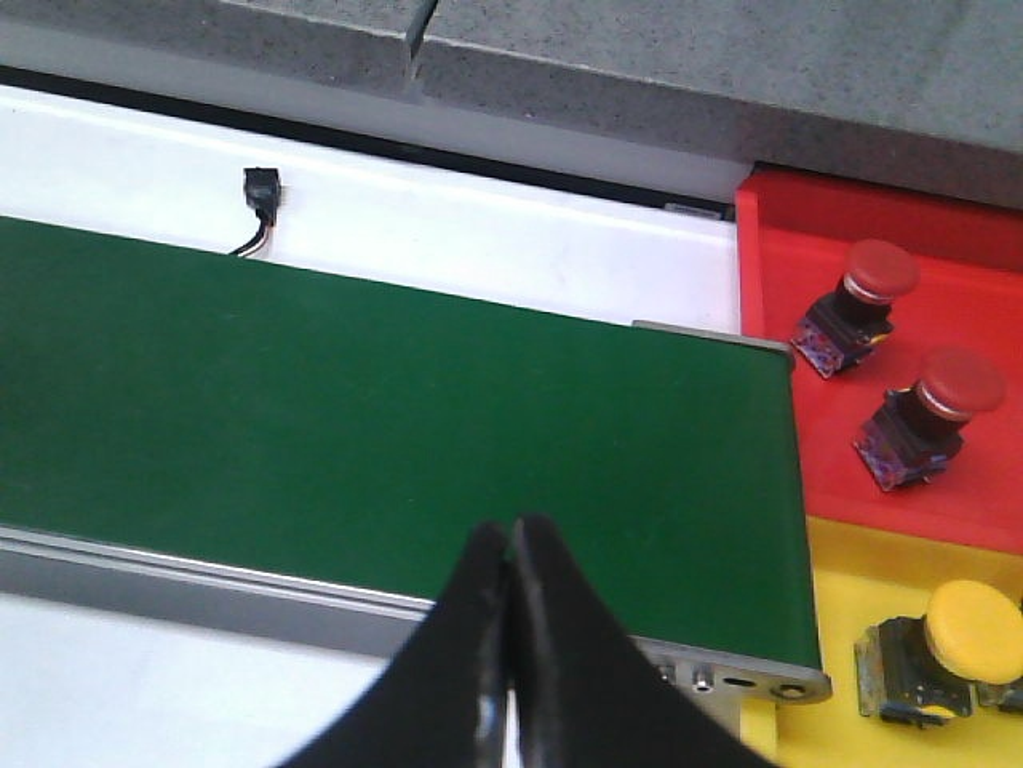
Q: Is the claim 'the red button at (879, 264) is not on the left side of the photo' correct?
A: yes
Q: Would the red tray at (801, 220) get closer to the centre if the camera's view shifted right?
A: yes
